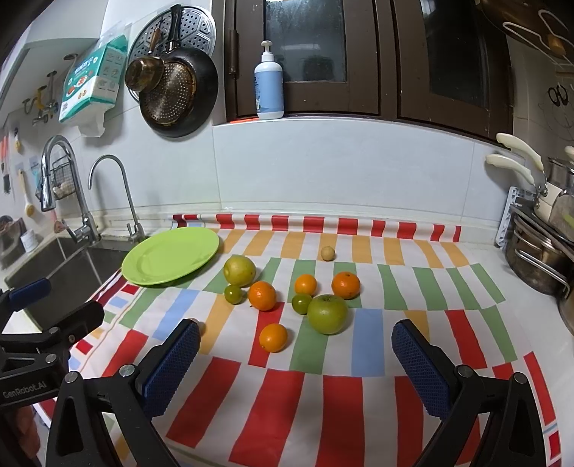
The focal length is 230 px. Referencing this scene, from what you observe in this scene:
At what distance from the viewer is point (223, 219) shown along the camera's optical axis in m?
0.551

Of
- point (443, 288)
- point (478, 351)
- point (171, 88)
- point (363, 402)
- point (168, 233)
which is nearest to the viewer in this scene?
point (363, 402)

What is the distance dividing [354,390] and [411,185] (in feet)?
1.401

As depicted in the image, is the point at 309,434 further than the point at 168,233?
No

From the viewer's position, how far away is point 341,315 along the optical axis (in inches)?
9.99

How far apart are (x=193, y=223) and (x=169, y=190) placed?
120mm

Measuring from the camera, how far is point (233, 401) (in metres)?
0.191

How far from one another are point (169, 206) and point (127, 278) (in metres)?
0.290

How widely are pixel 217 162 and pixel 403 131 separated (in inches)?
16.44

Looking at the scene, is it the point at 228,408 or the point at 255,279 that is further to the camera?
the point at 255,279

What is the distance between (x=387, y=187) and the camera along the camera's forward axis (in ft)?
1.543

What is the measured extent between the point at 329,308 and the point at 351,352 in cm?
6.2

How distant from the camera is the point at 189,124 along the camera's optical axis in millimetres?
462

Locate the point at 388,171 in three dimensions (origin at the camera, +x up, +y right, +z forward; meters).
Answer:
(0.136, 0.214, 0.454)

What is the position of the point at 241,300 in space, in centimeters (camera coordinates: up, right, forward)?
(-9.9, -6.9, 33.7)

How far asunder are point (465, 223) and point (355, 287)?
38.1cm

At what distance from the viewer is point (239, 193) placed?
54.4 cm

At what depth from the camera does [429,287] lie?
0.331 meters

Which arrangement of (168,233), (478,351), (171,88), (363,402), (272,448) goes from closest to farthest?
(272,448), (363,402), (478,351), (171,88), (168,233)

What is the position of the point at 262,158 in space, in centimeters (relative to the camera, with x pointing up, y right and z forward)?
(16.6, -5.5, 49.6)

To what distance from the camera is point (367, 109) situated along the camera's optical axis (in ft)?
1.521

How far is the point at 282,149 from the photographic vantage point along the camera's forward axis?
480 millimetres

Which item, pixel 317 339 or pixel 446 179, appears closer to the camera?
pixel 317 339
